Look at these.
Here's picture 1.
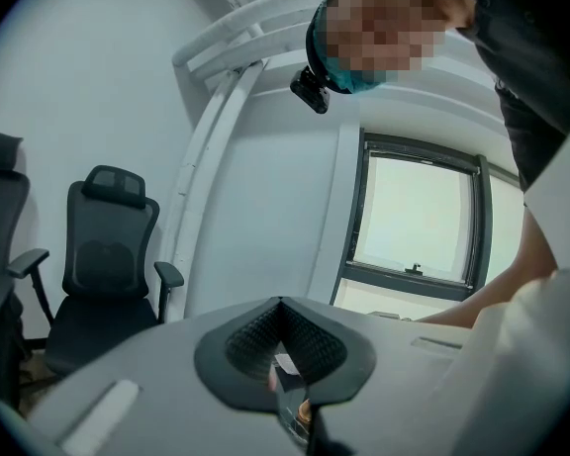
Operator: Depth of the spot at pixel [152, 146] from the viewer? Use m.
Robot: 0.687
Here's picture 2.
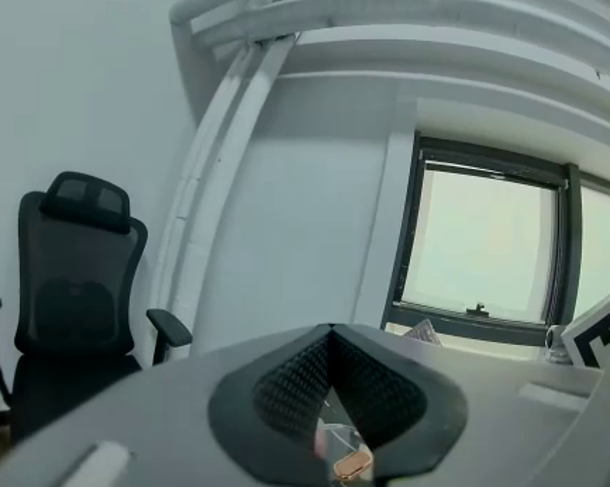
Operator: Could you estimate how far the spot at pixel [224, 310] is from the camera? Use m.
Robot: 0.931
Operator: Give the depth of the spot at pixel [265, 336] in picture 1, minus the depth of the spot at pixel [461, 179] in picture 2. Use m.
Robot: -0.817
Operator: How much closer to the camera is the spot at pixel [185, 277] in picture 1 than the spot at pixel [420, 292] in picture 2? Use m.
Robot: 0.335
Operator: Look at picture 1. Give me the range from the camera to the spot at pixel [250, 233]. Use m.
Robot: 0.748
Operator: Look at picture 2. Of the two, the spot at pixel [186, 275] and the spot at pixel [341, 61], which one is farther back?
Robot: spot at pixel [341, 61]
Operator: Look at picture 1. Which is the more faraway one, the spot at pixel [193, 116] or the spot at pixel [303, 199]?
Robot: spot at pixel [193, 116]
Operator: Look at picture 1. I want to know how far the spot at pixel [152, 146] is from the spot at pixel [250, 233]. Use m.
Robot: 0.874
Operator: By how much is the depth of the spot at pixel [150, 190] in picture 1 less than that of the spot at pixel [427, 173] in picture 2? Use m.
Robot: 0.214
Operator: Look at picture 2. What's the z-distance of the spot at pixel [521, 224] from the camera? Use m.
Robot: 0.765
